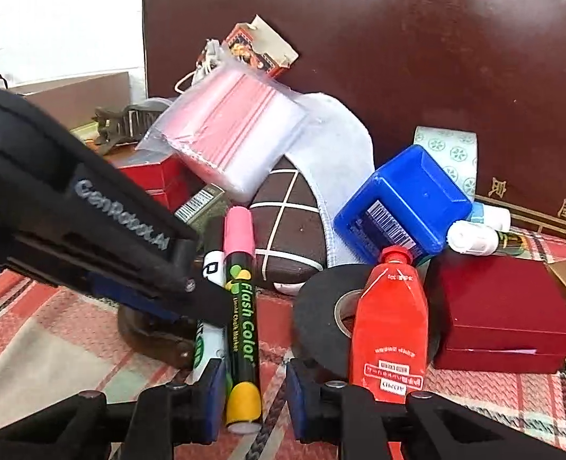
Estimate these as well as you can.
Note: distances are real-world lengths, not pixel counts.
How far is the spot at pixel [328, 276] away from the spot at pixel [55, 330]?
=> 0.16 m.
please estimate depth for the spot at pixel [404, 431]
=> 0.08 m.
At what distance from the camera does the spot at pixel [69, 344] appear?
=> 0.19 m.
